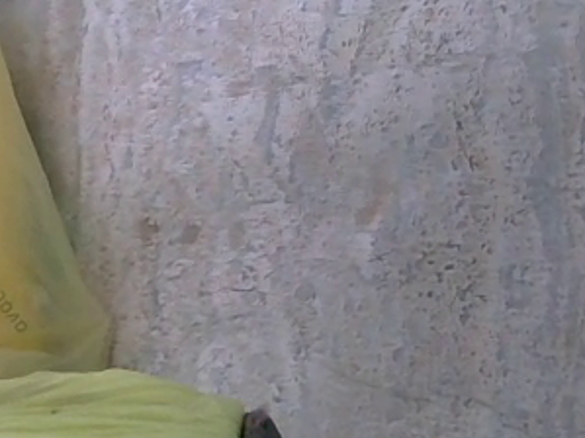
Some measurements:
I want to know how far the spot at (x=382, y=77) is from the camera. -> 6.4 in
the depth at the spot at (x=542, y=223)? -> 5.6 in
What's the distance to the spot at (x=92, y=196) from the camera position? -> 7.9 in
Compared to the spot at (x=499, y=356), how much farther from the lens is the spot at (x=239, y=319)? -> 1.1 in
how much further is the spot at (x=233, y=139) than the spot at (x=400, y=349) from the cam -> 1.1 in
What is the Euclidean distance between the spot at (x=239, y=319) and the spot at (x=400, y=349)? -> 1.5 in
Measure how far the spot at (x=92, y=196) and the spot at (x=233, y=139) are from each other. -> 1.8 in
